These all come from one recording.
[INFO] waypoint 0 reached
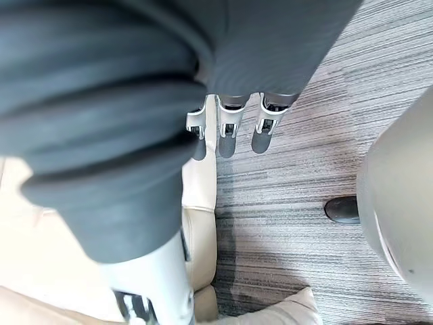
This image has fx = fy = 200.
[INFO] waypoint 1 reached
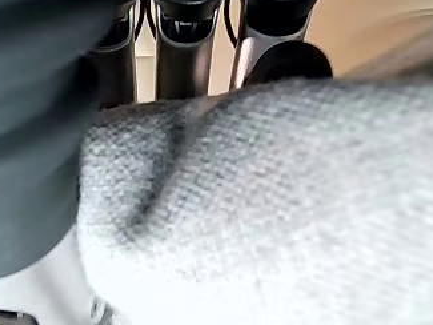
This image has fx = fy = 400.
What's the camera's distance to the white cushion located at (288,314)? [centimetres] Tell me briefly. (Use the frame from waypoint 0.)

The camera is 46.0 centimeters from the white cushion located at (288,314).

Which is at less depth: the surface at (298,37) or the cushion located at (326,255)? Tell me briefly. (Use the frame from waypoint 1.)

Going with the cushion located at (326,255).

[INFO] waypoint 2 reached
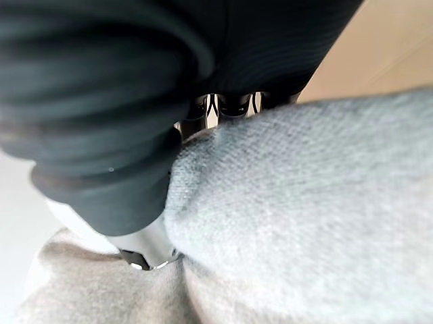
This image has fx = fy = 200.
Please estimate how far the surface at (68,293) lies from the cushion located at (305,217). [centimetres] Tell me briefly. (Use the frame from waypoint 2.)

Looks like 11.3 centimeters.

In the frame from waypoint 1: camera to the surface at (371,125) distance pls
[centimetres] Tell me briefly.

6.3 centimeters.

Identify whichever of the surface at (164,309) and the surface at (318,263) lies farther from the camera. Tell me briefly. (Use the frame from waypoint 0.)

The surface at (318,263), it's more distant.

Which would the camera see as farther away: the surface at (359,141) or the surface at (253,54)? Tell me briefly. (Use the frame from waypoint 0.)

The farther one is the surface at (359,141).

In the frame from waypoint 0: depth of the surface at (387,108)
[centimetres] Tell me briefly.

Depth: 53.1 centimeters.

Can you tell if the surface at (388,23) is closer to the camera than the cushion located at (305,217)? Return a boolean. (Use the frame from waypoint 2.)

False

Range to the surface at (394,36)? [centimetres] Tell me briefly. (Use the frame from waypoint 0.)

About 55.6 centimeters from the camera.

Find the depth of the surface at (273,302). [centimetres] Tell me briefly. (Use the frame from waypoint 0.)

I'd estimate 56.8 centimeters.

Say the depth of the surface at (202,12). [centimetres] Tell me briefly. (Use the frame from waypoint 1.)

That's 11.6 centimeters.

